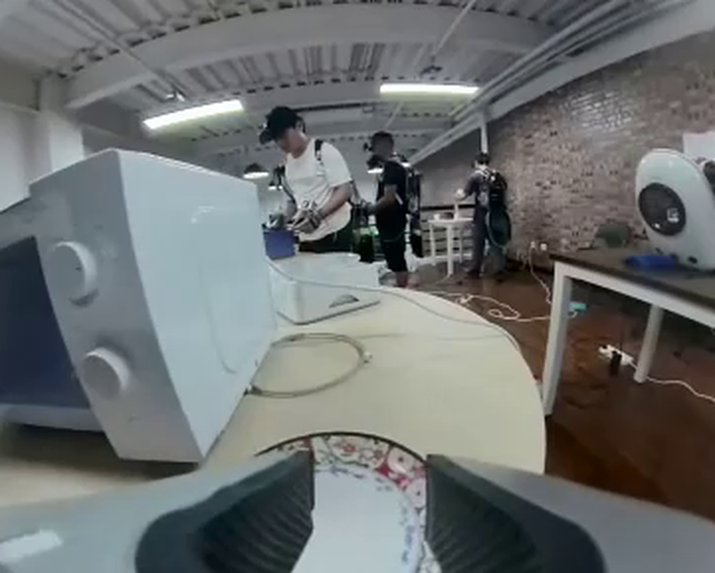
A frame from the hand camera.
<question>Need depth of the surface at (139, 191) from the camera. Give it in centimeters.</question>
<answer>16.7</answer>
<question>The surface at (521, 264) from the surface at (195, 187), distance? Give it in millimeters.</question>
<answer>4469</answer>
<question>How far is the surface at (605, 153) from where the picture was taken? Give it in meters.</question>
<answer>2.300</answer>
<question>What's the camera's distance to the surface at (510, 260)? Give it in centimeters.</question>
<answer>423.9</answer>
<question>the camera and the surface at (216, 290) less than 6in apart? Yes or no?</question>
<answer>no</answer>
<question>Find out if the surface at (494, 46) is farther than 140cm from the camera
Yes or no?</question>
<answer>yes</answer>
